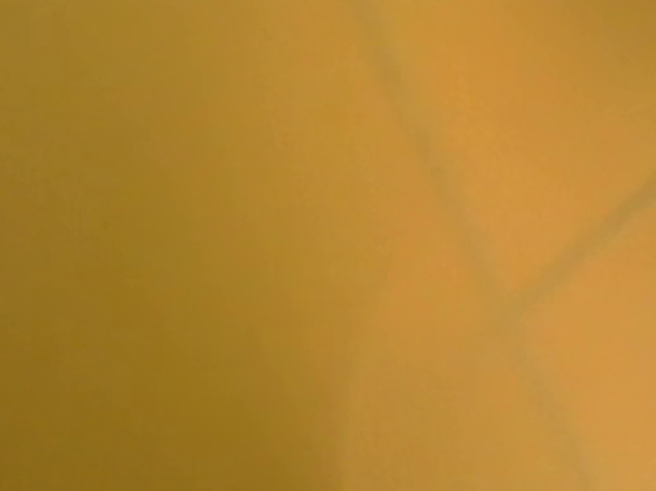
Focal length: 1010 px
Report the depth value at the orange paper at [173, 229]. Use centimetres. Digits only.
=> 12.8
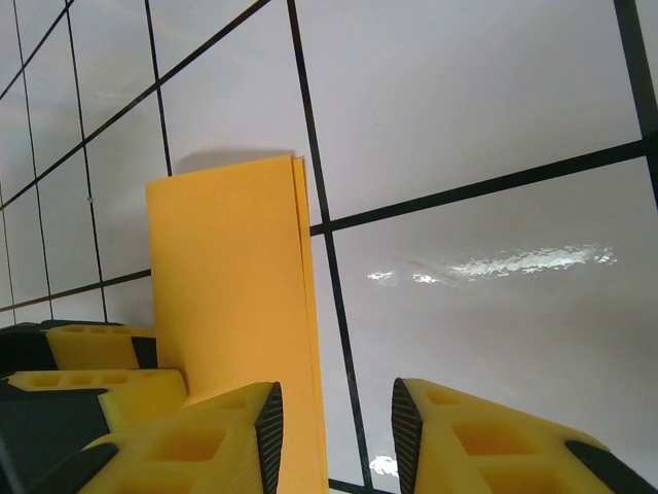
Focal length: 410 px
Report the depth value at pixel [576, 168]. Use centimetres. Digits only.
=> 10.5
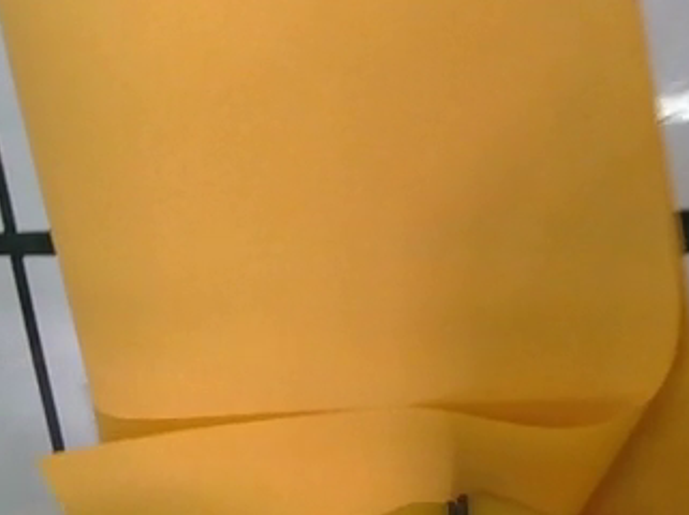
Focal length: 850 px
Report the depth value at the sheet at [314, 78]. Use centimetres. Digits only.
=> 9.4
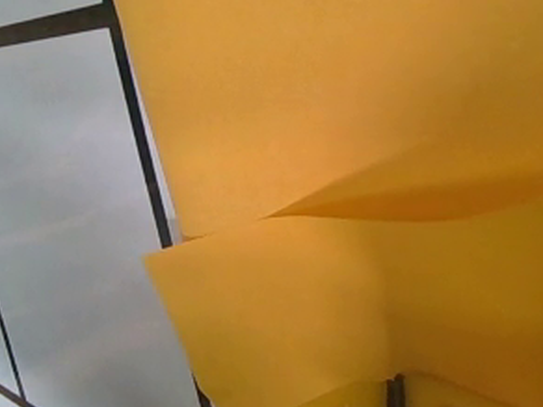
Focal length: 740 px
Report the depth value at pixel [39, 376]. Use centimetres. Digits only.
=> 20.6
